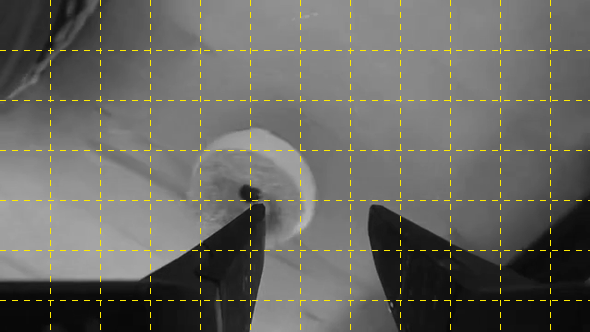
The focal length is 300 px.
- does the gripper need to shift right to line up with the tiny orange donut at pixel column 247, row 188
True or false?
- False
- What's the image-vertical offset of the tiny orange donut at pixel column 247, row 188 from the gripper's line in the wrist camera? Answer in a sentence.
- Viewed through the wrist-mounted camera, the tiny orange donut at pixel column 247, row 188 is displaced vertically from the gripper's boresight by 7 mm up.
